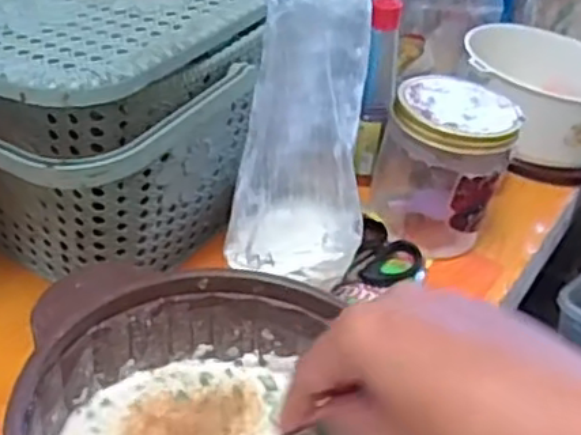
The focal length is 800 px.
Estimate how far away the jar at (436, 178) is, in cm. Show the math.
Endpoints: (488, 88), (427, 258)
Actual size ≈ 13.7 cm
Size in pixels = √((488 − 427)² + (258 − 88)²) = 181 px
Distance = focal length × actual size / size in pixels = 800 × 13.7 / 181 = 60.6 cm
